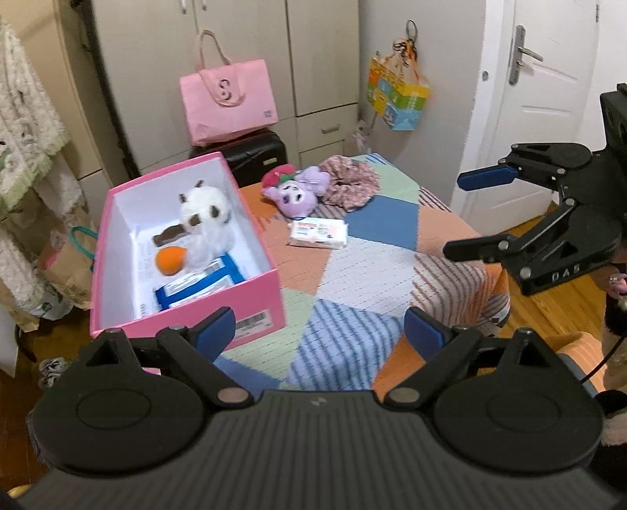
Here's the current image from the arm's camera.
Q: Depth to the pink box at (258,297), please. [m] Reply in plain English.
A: From where the picture was taken, the pink box at (258,297) is about 0.275 metres away.
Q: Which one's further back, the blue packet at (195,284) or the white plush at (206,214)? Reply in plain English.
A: Checking the blue packet at (195,284) against the white plush at (206,214), the farther from the camera turns out to be the white plush.
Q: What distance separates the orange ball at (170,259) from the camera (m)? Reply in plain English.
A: The camera is separated from the orange ball at (170,259) by 0.378 metres.
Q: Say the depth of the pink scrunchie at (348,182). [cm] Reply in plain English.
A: The distance between the lens and the pink scrunchie at (348,182) is 48.5 centimetres.
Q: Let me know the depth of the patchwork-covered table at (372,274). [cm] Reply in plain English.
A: Seen from the camera, the patchwork-covered table at (372,274) lies at a depth of 39.2 centimetres.
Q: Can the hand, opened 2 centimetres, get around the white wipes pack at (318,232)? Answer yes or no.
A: no
